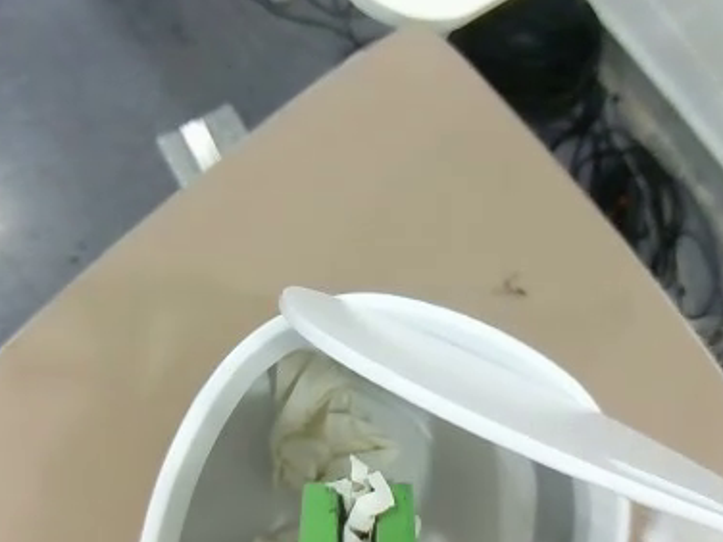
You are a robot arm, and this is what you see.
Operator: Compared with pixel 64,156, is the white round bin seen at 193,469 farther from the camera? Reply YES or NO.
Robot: NO
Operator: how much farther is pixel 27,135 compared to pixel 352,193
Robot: Approximately 33.2 inches
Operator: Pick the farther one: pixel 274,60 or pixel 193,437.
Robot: Pixel 274,60
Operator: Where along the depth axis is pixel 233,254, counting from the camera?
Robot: Approximately 12.5 inches
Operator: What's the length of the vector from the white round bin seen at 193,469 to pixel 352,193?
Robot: Approximately 7.7 inches
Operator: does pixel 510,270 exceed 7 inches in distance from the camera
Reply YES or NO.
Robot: YES
